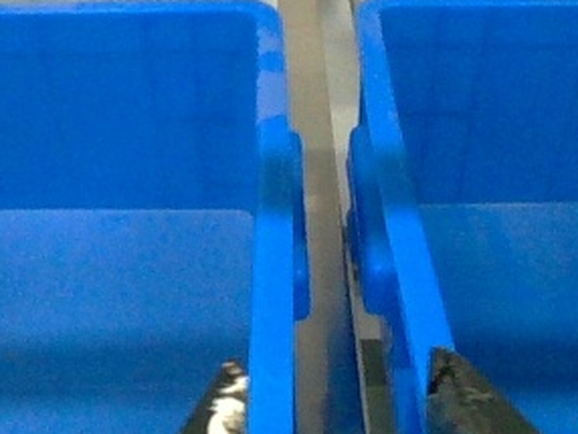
> Find the distance between the point at (259, 229) and the camera.
1. 32.5 cm
2. 16.3 cm
3. 8.1 cm
1. 32.5 cm
> Does the point at (11, 307) fall at a range of less than 30 cm from the camera?
1. No
2. Yes
1. No
> Please tell me the depth of the point at (205, 196) as seen from the camera.
1. 18.5 cm
2. 32.0 cm
3. 10.7 cm
4. 55.3 cm
4. 55.3 cm
> I want to know how far the point at (95, 130) is from the camera.
1. 28.9 cm
2. 51.7 cm
2. 51.7 cm
> How far is the point at (193, 35) from me, looking through this camera?
1. 172.5 cm
2. 47.3 cm
3. 90.4 cm
2. 47.3 cm
